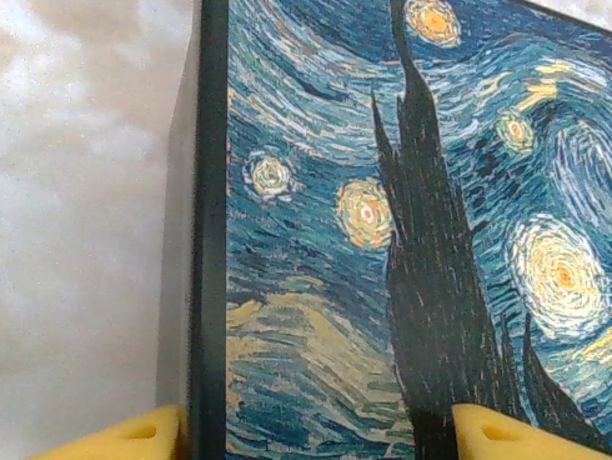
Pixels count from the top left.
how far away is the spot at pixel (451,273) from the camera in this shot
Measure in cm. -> 10.4 centimetres
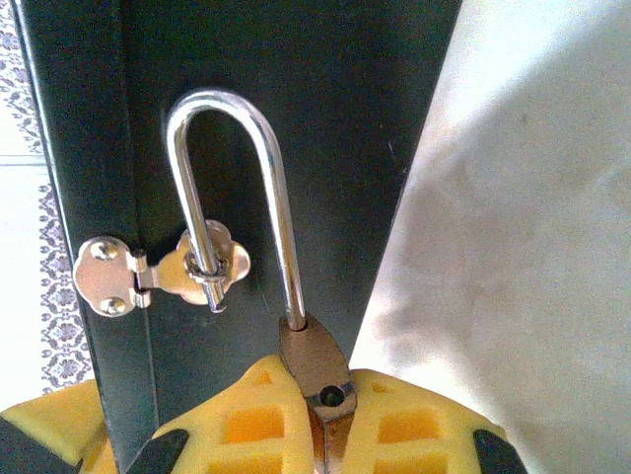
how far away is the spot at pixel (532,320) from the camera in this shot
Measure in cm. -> 7.9 centimetres
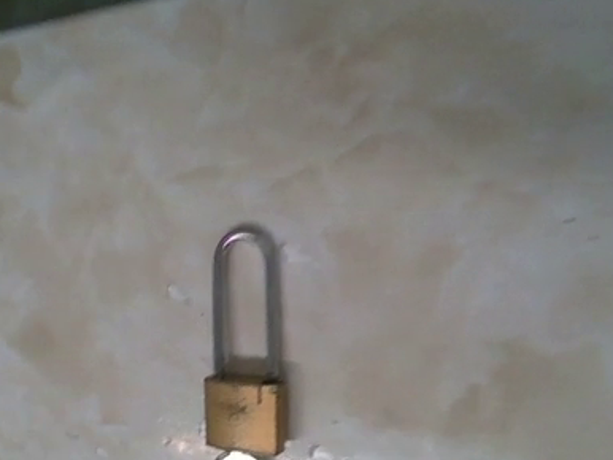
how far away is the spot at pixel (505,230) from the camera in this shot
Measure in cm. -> 19.5 centimetres
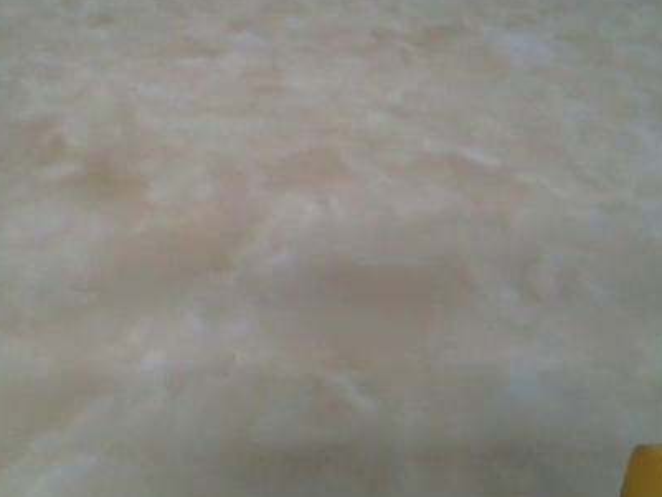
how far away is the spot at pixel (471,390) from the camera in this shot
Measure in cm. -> 19.7 centimetres
